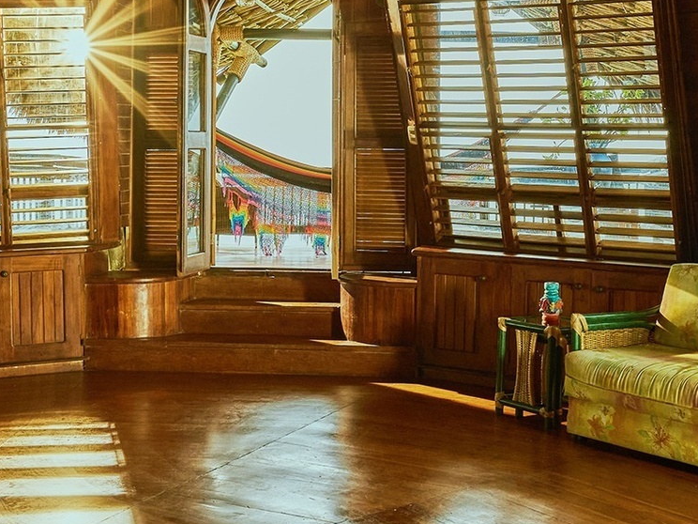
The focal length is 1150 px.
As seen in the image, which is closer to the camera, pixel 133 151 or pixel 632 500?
pixel 632 500

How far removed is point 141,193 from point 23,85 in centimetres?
128

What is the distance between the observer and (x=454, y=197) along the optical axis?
7636mm

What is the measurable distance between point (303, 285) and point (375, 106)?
147 cm

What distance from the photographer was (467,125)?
287 inches

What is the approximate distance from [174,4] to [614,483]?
5.21 meters

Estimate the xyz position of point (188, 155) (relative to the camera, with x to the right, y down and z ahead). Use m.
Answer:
(-1.19, -0.80, 8.69)

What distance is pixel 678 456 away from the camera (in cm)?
513

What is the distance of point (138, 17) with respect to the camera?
28.2 ft

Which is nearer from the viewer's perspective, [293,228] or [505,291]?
[505,291]

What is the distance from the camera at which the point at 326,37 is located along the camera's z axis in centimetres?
1112

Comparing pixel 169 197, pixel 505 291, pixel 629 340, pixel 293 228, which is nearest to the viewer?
pixel 629 340

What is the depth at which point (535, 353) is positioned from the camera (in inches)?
247

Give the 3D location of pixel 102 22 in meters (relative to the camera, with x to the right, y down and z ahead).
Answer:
(-1.72, -1.69, 8.17)

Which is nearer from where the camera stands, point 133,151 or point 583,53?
point 583,53

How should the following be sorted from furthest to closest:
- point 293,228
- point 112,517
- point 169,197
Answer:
1. point 293,228
2. point 169,197
3. point 112,517

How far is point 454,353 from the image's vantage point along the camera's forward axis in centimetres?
758

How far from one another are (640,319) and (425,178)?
2257 mm

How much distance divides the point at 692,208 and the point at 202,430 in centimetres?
297

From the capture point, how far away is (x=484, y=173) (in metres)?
7.43

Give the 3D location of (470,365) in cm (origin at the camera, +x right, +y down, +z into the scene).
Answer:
(80, 67, 749)

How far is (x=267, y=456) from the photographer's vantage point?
5.55 metres

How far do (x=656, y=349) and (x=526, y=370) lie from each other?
2.79 feet
